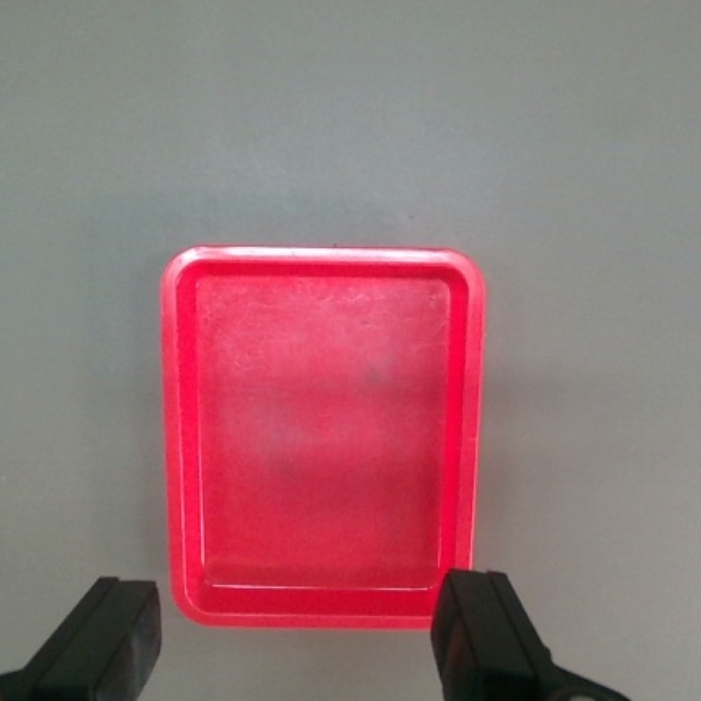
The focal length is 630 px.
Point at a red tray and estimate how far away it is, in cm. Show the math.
Location: (322, 366)
Endpoints: (318, 627), (323, 249)
Size in pixels = √((323 − 318)² + (627 − 249)²) = 378 px
True size ≈ 32.9 cm
Depth = focal length × true size ÷ size in pixels = 630 × 32.9 ÷ 378 = 54.8 cm
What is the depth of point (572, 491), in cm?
57.1
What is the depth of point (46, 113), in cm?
52.1
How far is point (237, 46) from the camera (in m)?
0.51
